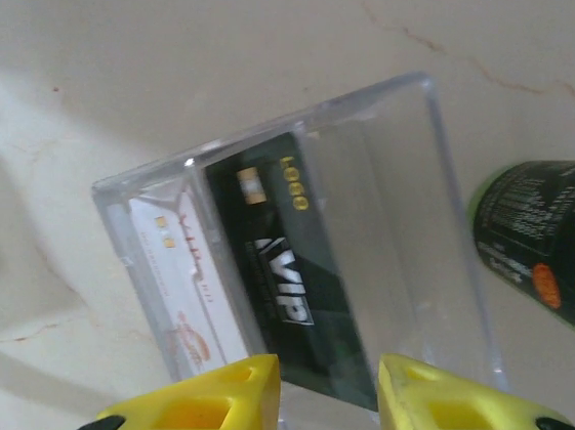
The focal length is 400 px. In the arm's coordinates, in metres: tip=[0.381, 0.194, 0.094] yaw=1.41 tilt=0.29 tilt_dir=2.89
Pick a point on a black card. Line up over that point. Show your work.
Black card: pixel (295, 292)
Spot straight below the gripper: (327, 333)
Gap right in the picture: about -0.009 m
Gap up in the picture: about 0.012 m
Picture right, in the arm's axes = (cos(yaw), sin(yaw)) = (cos(1.41), sin(1.41)) = (0.160, 0.987)
Picture up, in the arm's axes = (-sin(yaw), cos(yaw)) = (-0.987, 0.160)
Move = gap right * picture right + gap up * picture up = -0.009 * (0.160, 0.987) + 0.012 * (-0.987, 0.160) = (-0.013, -0.007) m
New position = tip + move = (0.381, 0.194) + (-0.013, -0.007) = (0.368, 0.187) m
Length of the move = sqrt((-0.013)^2 + (-0.007)^2) = 0.015 m
Lined up to begin with (within 0.02 m)? 0.015 < 0.02, so yes
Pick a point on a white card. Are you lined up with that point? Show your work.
White card: pixel (189, 282)
Spot straight below the gripper: (327, 333)
Gap right in the picture: about -0.046 m
Gap up in the picture: about 0.008 m
Picture right, in the arm's axes = (cos(yaw), sin(yaw)) = (cos(1.41), sin(1.41)) = (0.160, 0.987)
Picture up, in the arm's axes = (-sin(yaw), cos(yaw)) = (-0.987, 0.160)
Move = gap right * picture right + gap up * picture up = -0.046 * (0.160, 0.987) + 0.008 * (-0.987, 0.160) = (-0.015, -0.044) m
New position = tip + move = (0.381, 0.194) + (-0.015, -0.044) = (0.366, 0.150) m
Length of the move = sqrt((-0.015)^2 + (-0.044)^2) = 0.046 m
Lined up (within 0.02 m)? 0.046 >= 0.02, so no
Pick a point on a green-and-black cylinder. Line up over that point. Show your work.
Green-and-black cylinder: pixel (572, 250)
Spot straight below the gripper: (327, 333)
Gap right in the picture: about 0.057 m
Gap up in the picture: about 0.030 m
Picture right, in the arm's axes = (cos(yaw), sin(yaw)) = (cos(1.41), sin(1.41)) = (0.160, 0.987)
Picture up, in the arm's axes = (-sin(yaw), cos(yaw)) = (-0.987, 0.160)
Move = gap right * picture right + gap up * picture up = 0.057 * (0.160, 0.987) + 0.030 * (-0.987, 0.160) = (-0.020, 0.061) m
New position = tip + move = (0.381, 0.194) + (-0.020, 0.061) = (0.361, 0.255) m
Length of the move = sqrt((-0.020)^2 + 0.061^2) = 0.064 m
Lined up to begin with (within 0.02 m)? 0.064 >= 0.02, so no
